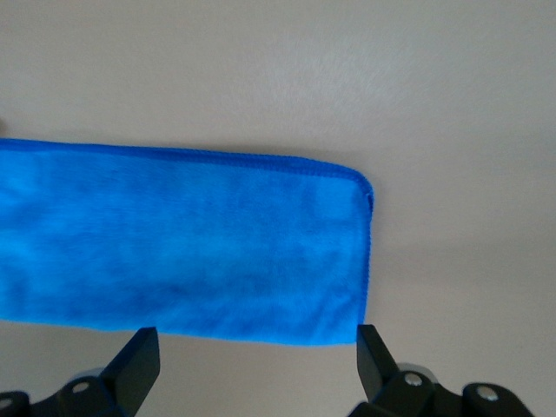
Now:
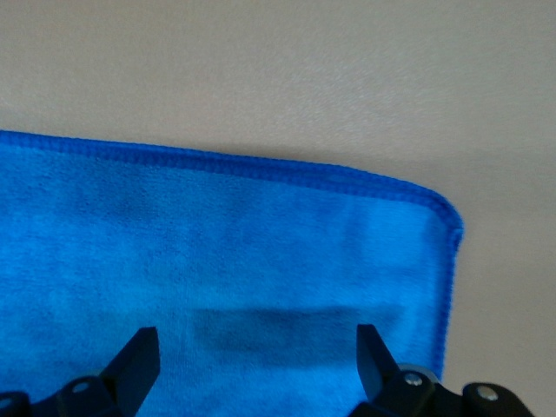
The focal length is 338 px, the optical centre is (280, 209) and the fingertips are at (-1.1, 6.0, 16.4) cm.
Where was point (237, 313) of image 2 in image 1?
[237, 253]
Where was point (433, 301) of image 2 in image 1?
[361, 240]
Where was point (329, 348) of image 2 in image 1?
[296, 273]
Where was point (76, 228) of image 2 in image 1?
[134, 202]
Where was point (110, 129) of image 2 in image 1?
[151, 138]
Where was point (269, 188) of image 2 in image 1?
[253, 172]
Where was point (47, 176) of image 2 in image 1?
[115, 171]
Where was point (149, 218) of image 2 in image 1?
[179, 194]
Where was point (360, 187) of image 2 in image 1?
[310, 169]
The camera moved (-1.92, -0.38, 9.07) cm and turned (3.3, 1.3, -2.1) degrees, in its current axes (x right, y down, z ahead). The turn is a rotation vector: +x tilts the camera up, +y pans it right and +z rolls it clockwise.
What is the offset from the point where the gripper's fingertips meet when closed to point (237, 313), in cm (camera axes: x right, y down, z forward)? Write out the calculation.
Same point in image 1: (237, 253)
Lens distortion: small
Corrected for the turn = (237, 253) rotated by (-3.3, -1.3, 2.1) degrees = (227, 271)
Shift in y = 271 - 313 = -42 px
Pixels from centre = 271 - 209 = 62 px
Depth = (focal length * move down - pixels from centre * move ahead) / shift = (338 * (-0.38) - 62 * 9.07) / (-42) = (-128.44 - 562.34) / (-42) = -690.78 / (-42) = 16.4 cm
Right of the camera = (x - centre x) * depth / focal length = (237 - 280) * 16.4 / 338 = -2.1 cm
Down from the camera = (y - centre y) * depth / focal length = (313 - 209) * 16.4 / 338 = 5.0 cm
From the fingertips = (right, down, depth) - fingertips = (-2.1, 5.0, 16.4) - (-1.1, 6.0, 16.4) = (-1.0, -1.0, 0.0) cm
Between the fingers? yes
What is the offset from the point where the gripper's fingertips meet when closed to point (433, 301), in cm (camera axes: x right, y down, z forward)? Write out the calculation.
Same point in image 1: (361, 240)
Lens distortion: small
Corrected for the turn = (361, 240) rotated by (-3.3, -1.3, 2.1) degrees = (352, 262)
Shift in x = 352 - 433 = -81 px
Pixels from centre = 352 - 280 = 72 px
Depth = (focal length * move right - pixels from centre * move ahead) / shift = (338 * (-1.92) - 72 * 9.07) / (-81) = (-648.96 - 653.04) / (-81) = -1302 / (-81) = 16.1 cm
Right of the camera = (x - centre x) * depth / focal length = (433 - 280) * 16.1 / 338 = 7.3 cm
Down from the camera = (y - centre y) * depth / focal length = (301 - 209) * 16.1 / 338 = 4.4 cm
From the fingertips = (right, down, depth) - fingertips = (7.3, 4.4, 16.1) - (-1.1, 6.0, 16.4) = (8.4, -1.6, -0.3) cm
Between the fingers? no
